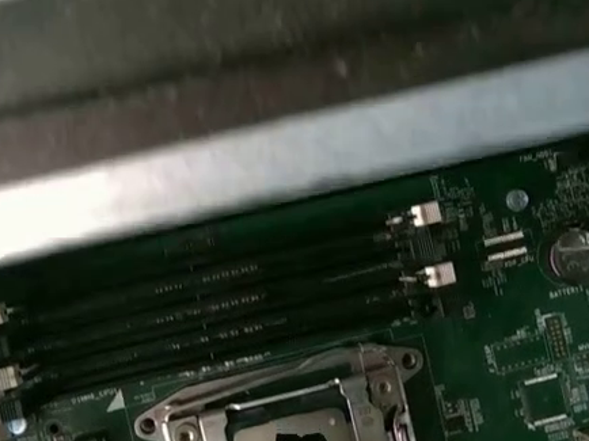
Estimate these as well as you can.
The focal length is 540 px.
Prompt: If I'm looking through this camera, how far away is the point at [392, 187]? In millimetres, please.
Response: The distance between the lens and the point at [392, 187] is 194 millimetres.

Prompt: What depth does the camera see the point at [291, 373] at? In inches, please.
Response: Along the camera's viewing axis, the point at [291, 373] is 7 inches out.

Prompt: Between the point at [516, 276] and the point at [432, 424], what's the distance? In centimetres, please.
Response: The Euclidean distance from the point at [516, 276] to the point at [432, 424] measures 6 centimetres.

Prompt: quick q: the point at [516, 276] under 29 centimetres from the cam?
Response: Yep.

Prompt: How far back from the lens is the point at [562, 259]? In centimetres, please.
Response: The depth of the point at [562, 259] is 19 centimetres.

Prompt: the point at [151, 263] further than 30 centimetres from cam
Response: Nope.

